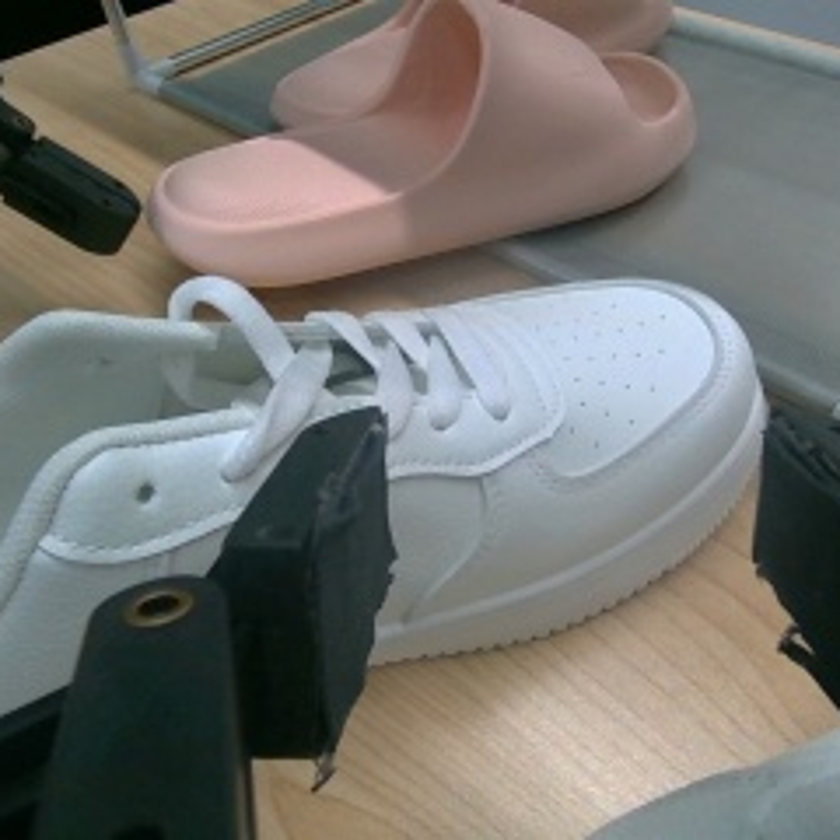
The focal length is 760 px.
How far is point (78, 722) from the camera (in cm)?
5.2
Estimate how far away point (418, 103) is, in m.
0.366
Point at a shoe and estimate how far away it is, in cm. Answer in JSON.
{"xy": [316, 201], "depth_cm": 30.1}
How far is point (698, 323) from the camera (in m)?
0.219
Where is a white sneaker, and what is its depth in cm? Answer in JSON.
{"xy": [568, 397], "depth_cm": 19.3}
